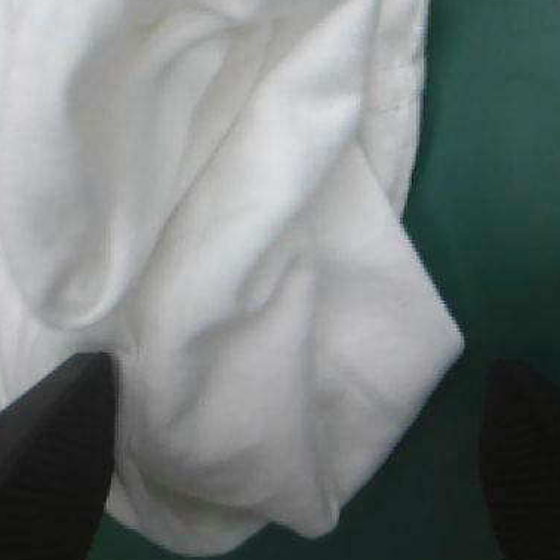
alignment offset from the tool axis to the T-shirt located at (190, 191) (cm) ... left 1.8, up 3.3
the T-shirt located at (190, 191) camera depth (cm) ... 12.4
